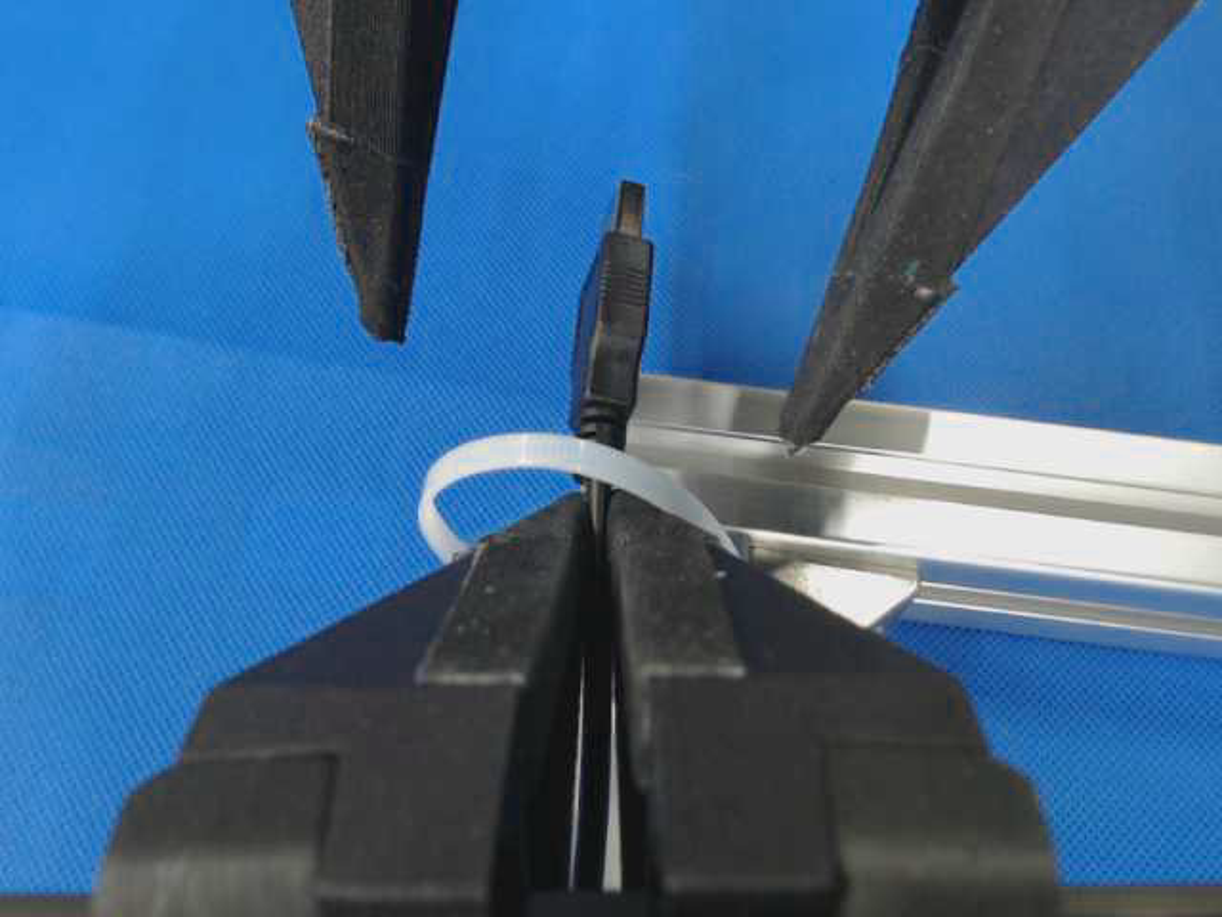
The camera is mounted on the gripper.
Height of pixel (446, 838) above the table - 15.4 centimeters.
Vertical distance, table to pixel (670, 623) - 13.5 centimeters.
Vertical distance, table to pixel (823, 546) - 3.0 centimeters.
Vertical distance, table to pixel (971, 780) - 15.2 centimeters.
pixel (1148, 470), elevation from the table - 3.1 centimeters.
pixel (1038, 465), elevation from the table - 3.1 centimeters.
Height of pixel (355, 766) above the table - 15.0 centimeters.
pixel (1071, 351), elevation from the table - 0.0 centimeters.
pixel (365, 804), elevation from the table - 15.2 centimeters.
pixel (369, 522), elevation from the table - 0.0 centimeters.
